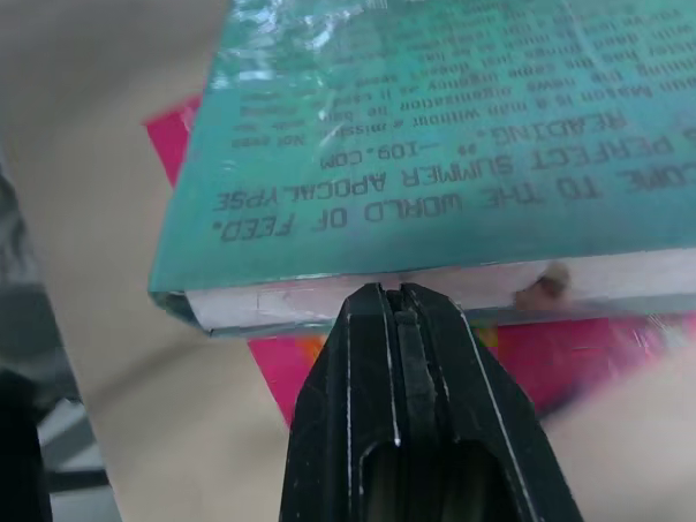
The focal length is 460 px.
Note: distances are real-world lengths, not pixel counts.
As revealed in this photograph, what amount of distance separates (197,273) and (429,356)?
6.4 centimetres

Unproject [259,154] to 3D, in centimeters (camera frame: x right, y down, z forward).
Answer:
(-2.4, -2.9, 12.6)

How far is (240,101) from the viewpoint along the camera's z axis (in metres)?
0.140

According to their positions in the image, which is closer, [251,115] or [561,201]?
[561,201]

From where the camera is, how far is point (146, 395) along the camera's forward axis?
0.499 ft

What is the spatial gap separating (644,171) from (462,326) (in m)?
0.065

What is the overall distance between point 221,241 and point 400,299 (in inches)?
1.97

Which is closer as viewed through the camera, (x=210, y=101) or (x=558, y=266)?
(x=558, y=266)

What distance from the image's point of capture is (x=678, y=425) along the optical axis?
0.118 metres

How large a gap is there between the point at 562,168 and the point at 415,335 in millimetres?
62

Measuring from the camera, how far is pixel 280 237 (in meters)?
0.110

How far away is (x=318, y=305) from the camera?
11.0cm

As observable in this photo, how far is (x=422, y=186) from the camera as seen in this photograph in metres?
0.110

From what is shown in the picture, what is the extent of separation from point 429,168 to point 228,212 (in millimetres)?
52

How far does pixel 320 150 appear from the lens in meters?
0.122

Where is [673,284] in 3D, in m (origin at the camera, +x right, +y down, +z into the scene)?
(0.074, 0.005, 0.103)

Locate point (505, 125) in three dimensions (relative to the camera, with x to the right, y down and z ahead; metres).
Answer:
(0.040, -0.035, 0.116)

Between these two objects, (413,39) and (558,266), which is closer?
(558,266)

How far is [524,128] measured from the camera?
11.4 centimetres

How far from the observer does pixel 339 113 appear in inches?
5.06
